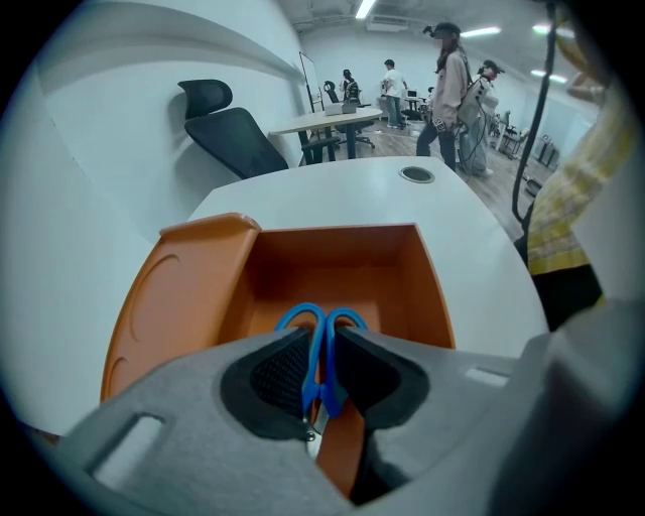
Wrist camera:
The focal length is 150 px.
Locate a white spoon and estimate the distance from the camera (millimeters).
The camera can't see the white spoon from here.
Does this frame include the container?
Yep
Compute the depth of the spot at (x=366, y=194) in camera coordinates.
221 millimeters
